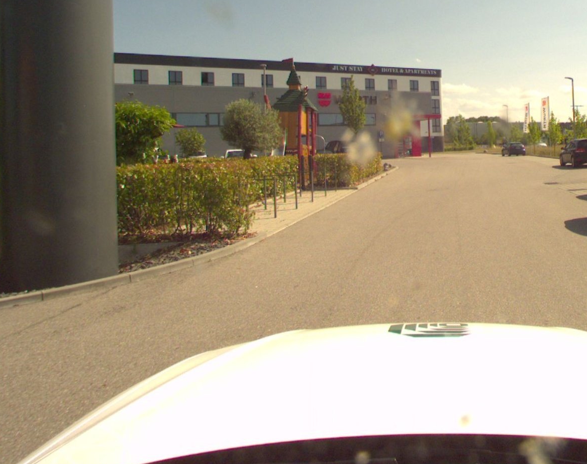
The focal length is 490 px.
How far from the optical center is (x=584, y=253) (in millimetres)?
5824

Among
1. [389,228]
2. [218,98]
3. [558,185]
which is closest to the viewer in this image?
[389,228]

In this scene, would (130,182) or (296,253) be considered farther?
(130,182)

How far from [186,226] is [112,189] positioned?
1332 millimetres

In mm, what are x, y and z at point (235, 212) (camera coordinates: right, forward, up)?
(-807, 8023, 316)

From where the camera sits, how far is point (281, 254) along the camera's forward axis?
710cm

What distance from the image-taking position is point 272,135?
15.6 meters

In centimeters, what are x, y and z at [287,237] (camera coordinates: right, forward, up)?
(-3, 814, -7)

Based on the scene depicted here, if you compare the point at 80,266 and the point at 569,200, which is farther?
the point at 569,200

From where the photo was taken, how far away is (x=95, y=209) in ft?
22.6

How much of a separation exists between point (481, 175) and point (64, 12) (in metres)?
17.5

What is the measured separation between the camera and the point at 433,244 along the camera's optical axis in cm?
707

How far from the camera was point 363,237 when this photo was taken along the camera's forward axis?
7.78 m

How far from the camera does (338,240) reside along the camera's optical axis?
7694mm

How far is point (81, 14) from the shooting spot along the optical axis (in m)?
6.47

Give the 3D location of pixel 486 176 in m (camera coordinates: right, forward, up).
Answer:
(8.04, 19.34, 2.12)

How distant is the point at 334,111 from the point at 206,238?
39.2 m

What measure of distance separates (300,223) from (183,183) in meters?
2.30

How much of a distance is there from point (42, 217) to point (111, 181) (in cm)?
79

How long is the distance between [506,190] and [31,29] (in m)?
12.0

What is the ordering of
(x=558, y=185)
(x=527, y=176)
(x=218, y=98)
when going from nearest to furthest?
(x=558, y=185) → (x=527, y=176) → (x=218, y=98)

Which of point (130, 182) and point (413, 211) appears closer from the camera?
point (130, 182)

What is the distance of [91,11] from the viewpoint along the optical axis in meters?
6.60
